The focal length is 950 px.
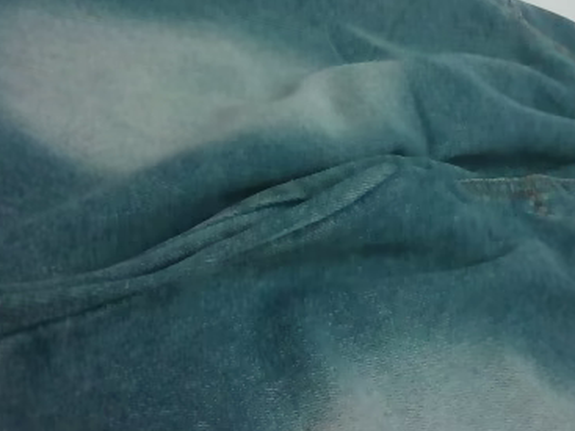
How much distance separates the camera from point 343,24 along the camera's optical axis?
427 mm

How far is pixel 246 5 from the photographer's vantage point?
0.404 meters

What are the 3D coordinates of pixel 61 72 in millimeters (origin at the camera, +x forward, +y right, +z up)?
(317, -75, 47)

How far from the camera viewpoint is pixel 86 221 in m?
0.268

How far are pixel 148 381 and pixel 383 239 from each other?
10.7cm

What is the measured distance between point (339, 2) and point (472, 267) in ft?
0.510

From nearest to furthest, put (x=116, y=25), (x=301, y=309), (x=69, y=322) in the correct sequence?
1. (x=69, y=322)
2. (x=301, y=309)
3. (x=116, y=25)

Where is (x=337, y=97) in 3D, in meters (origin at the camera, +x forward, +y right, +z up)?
(0.359, 0.019, 0.044)

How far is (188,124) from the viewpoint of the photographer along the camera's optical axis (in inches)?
12.97

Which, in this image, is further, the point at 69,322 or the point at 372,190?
the point at 372,190

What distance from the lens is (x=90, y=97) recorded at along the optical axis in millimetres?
315

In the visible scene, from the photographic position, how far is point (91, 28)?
0.342 metres

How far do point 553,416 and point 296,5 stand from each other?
0.682 ft

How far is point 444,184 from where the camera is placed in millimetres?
349

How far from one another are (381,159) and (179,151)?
0.074 m

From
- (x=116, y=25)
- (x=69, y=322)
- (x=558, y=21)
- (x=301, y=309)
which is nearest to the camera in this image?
(x=69, y=322)

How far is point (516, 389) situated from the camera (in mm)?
315

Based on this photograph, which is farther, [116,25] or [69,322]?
[116,25]

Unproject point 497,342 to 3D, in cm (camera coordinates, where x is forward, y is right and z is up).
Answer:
(32.6, 7.1, -4.3)

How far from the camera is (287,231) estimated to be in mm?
294

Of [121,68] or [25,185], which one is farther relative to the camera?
[121,68]

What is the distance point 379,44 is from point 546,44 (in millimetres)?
96

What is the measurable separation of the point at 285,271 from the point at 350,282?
0.079ft
